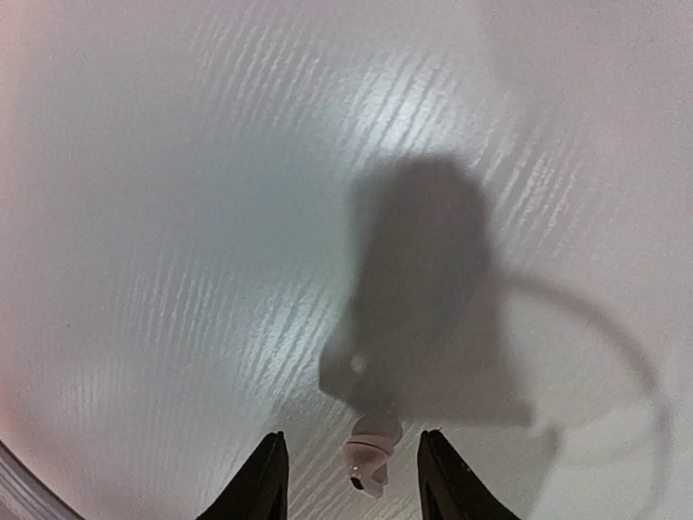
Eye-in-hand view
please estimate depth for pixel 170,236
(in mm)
Roughly 111 mm.

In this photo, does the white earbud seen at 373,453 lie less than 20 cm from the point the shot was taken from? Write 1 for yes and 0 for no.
1

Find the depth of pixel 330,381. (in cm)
Roughly 11.3 cm.

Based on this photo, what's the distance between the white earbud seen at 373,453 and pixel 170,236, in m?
Roughly 0.094 m.

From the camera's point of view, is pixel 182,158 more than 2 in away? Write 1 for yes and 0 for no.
1

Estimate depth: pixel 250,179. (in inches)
Roughly 4.0 in.

